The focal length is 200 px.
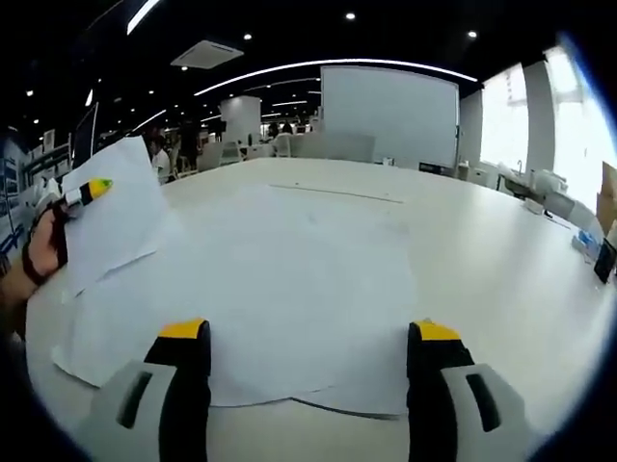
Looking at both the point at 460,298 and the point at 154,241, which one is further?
the point at 154,241

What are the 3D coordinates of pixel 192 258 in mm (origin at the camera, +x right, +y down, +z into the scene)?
(-125, 27, 191)

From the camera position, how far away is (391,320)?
0.12 metres

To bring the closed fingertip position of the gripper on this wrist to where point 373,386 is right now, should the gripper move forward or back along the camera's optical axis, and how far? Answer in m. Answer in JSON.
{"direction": "back", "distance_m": 0.045}

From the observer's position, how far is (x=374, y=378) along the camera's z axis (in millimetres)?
87

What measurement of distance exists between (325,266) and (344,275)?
0.86 inches

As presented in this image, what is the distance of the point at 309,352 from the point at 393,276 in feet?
0.34

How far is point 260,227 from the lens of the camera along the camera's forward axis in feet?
0.85

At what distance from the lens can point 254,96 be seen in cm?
431.4

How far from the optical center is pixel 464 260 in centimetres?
18.6

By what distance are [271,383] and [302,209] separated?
0.866 ft

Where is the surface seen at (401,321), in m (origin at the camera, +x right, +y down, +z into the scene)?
(0.066, 0.063, 0.123)

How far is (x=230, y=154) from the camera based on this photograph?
124.24 inches

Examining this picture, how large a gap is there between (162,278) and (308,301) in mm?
144

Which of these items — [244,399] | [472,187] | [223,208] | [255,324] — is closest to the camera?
[244,399]

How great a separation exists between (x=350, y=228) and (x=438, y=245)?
0.12 m

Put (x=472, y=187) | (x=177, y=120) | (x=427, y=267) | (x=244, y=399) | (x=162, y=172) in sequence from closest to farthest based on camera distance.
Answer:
(x=244, y=399)
(x=427, y=267)
(x=472, y=187)
(x=162, y=172)
(x=177, y=120)

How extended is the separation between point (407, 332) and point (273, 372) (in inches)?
3.54

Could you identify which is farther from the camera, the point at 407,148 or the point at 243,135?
the point at 243,135

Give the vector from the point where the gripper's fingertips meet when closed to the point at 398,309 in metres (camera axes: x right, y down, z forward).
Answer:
(0.056, 0.002, 0.006)

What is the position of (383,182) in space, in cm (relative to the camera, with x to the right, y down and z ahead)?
(20.9, -14.4, 53.1)

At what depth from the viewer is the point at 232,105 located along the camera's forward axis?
4305 millimetres

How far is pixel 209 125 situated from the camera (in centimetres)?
449.2

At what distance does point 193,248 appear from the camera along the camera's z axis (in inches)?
8.21

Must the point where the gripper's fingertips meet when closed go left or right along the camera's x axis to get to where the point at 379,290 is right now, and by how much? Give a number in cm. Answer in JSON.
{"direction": "right", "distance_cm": 4.7}

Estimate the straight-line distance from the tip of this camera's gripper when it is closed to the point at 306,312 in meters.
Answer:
0.02

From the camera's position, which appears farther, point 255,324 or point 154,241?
point 154,241
